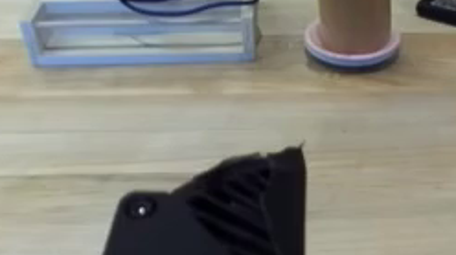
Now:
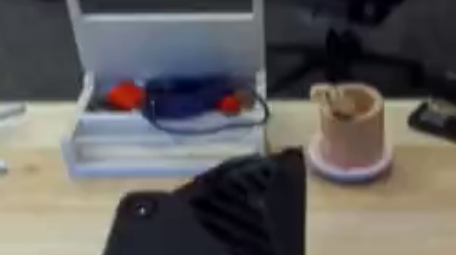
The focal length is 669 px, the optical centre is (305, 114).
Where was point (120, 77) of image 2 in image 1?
out of view
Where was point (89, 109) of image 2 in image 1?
out of view
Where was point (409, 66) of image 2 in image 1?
out of view
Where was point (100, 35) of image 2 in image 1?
out of view
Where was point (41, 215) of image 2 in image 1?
[0, 106]
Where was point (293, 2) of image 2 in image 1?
out of view
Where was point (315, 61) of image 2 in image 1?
out of view
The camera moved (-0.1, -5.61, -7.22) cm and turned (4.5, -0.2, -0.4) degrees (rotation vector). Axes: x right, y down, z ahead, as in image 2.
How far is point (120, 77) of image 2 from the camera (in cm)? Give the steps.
Same point in image 1: out of view, so can't triangulate
Estimated depth ≈ 69.5 cm
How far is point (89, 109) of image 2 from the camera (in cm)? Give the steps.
Same point in image 1: out of view, so can't triangulate
Estimated depth ≈ 66.4 cm
